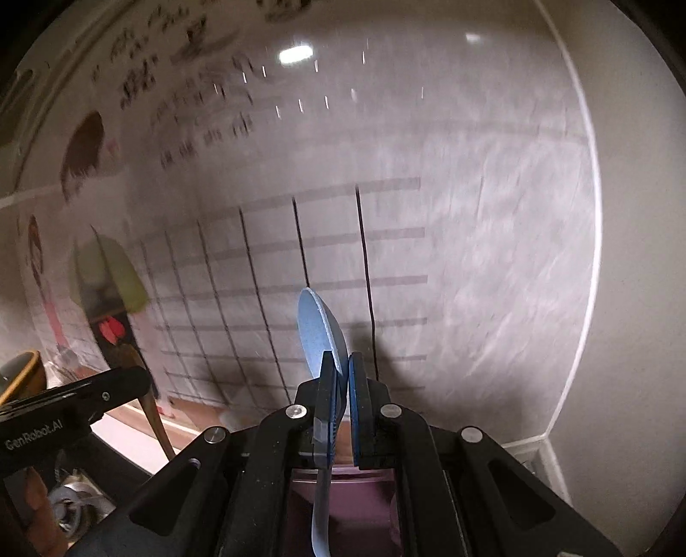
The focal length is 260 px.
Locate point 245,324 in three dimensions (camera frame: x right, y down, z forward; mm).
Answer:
(-78, 27, 204)

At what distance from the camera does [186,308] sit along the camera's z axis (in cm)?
21.1

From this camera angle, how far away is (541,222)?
5.35 inches

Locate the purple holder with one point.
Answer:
(343, 510)

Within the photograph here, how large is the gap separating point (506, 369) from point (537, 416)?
0.090 metres

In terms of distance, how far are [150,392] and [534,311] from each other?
278 millimetres

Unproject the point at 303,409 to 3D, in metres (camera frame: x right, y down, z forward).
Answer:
(-0.013, 0.039, 0.081)

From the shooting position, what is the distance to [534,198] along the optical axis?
13.2cm

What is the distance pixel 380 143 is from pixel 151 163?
19.4 cm

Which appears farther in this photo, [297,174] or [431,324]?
[431,324]

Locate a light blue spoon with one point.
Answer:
(320, 339)

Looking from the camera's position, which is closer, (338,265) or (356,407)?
(356,407)

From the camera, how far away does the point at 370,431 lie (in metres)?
0.071

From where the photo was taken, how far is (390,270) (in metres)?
0.168

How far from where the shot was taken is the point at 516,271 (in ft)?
0.496

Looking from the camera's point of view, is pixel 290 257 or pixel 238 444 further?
pixel 290 257

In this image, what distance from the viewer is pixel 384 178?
0.148 m

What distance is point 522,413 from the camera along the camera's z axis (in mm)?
191

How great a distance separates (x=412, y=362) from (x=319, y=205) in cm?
13.1
